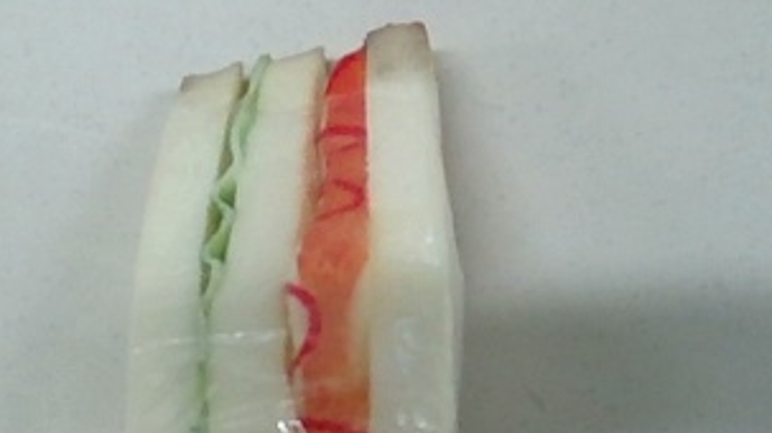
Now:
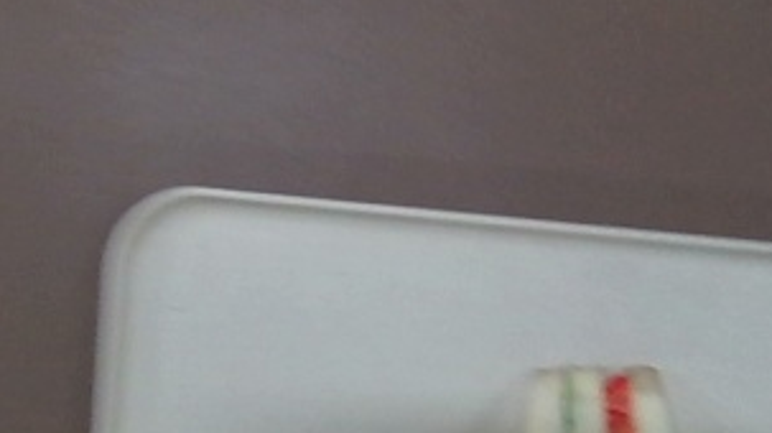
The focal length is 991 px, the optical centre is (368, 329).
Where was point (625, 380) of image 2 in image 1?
[360, 62]
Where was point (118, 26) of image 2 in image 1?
out of view
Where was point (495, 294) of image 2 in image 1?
out of view
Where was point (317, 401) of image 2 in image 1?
out of view
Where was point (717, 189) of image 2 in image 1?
out of view
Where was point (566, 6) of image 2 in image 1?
out of view
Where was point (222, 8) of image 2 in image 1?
out of view
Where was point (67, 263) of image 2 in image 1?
out of view
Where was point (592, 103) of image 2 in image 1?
out of view
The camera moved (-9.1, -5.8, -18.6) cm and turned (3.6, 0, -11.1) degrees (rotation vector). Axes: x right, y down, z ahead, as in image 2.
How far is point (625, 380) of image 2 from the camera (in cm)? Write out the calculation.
In image 1: (360, 62)
Lens distortion: small
With the camera's turn undone = (360, 62) rotated by (-3.6, 0, 11.1) degrees = (405, 131)
Shift in y = 131 − 380 = -249 px
Pixels from centre = 131 − 329 = -198 px
Depth = (focal length × move down − pixels from centre × move ahead) / shift = (991 × (-5.8) − (-198) × (-18.6)) / (-249) = (-5747.8 − 3682.8) / (-249) = -9430.6 / (-249) = 37.9 cm
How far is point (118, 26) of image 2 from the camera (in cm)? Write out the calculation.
In image 1: out of view, so can't triangulate
Depth ≈ 38.0 cm
